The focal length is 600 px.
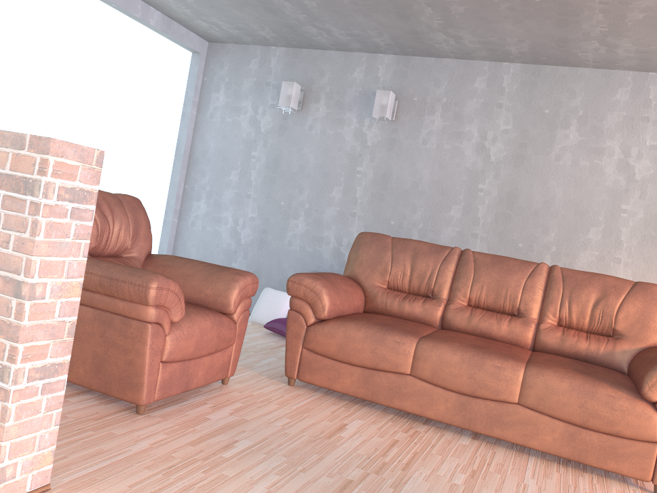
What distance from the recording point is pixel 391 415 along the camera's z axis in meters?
3.26

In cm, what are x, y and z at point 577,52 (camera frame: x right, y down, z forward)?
(176, -137, 425)

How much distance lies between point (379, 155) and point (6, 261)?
12.4ft

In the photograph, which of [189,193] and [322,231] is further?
[189,193]

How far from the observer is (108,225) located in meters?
3.12

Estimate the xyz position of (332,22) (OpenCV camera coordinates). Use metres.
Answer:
(0.03, -1.70, 4.59)

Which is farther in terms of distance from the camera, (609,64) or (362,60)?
(362,60)

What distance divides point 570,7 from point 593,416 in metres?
2.33

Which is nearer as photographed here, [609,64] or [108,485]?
[108,485]

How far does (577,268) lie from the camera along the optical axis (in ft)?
14.8

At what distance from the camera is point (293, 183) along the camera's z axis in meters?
5.42

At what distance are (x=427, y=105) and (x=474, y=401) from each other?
274cm

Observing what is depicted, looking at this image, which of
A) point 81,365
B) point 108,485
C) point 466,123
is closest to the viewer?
point 108,485

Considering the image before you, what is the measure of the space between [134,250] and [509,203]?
287 cm

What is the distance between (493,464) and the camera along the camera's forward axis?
110 inches

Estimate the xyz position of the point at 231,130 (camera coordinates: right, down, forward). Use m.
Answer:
(-0.91, -1.09, 5.68)

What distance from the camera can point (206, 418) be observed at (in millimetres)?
2718

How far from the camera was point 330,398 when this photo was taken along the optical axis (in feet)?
11.1

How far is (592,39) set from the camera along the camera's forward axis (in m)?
3.96

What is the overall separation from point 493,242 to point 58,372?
11.9 feet

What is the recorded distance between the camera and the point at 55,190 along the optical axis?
169cm

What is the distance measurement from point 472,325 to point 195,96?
359 centimetres

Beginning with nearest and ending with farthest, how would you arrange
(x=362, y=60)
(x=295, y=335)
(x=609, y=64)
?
1. (x=295, y=335)
2. (x=609, y=64)
3. (x=362, y=60)
